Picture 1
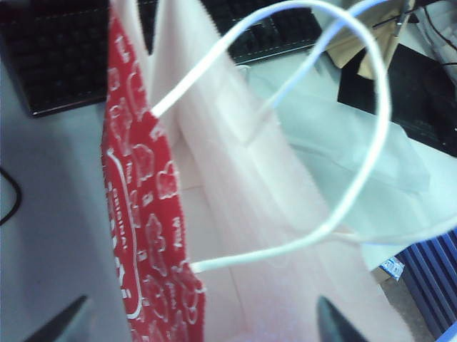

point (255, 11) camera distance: 50 cm
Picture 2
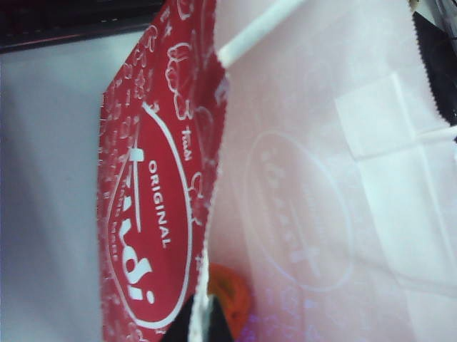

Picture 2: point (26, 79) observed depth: 31 cm
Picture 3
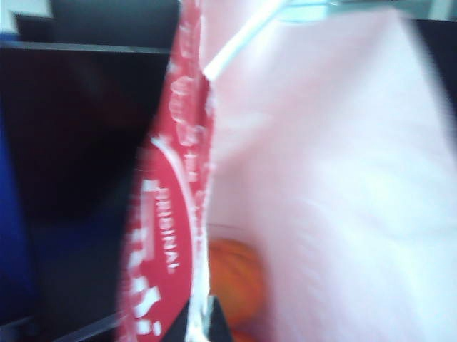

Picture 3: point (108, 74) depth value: 35 cm
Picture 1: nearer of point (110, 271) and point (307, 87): point (110, 271)
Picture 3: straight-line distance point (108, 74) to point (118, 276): 27 cm
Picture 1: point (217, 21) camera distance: 47 cm
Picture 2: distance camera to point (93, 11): 32 cm
